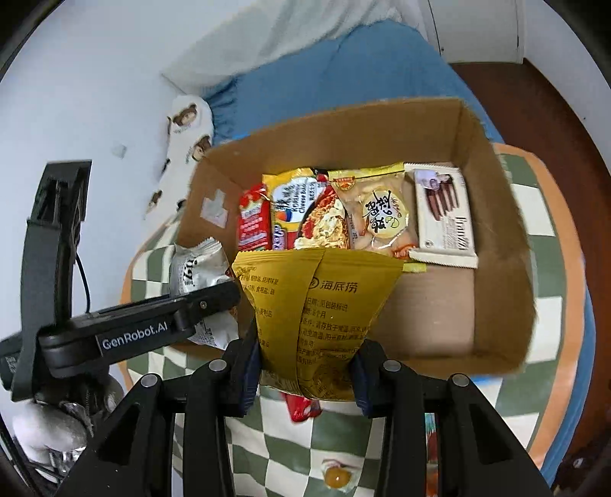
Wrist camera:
Taking pixel column 234, row 371 as the closer one, how much farther is pixel column 248, row 202?
1. 0.459 m 2. 0.263 m
2
Taking pixel column 274, row 459 as the closer one, how much farther is pixel column 268, row 56?
1. 0.740 m 2. 0.392 m
1
Taking pixel column 206, row 370 as the closer one, how much farther is pixel column 440, row 102?
1. 0.058 m 2. 0.093 m
2
distance from camera to pixel column 333, row 316?
1. 0.080 m 2. 0.045 m 3. 0.261 m 4. 0.145 m
1
Pixel column 440, row 102 to pixel column 248, row 202, how far?
1. 0.287 m 2. 0.164 m
1
